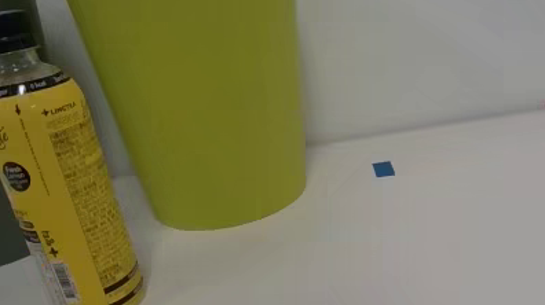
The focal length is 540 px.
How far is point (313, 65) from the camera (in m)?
0.600
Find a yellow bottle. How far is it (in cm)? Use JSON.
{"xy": [66, 198], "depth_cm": 33.2}
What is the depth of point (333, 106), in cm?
62.3
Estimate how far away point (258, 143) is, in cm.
45.6
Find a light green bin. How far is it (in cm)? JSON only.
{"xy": [202, 88], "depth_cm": 41.8}
